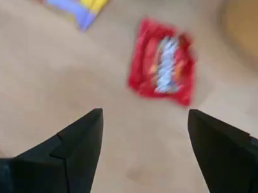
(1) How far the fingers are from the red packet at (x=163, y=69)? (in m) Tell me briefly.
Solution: That's about 0.109 m.
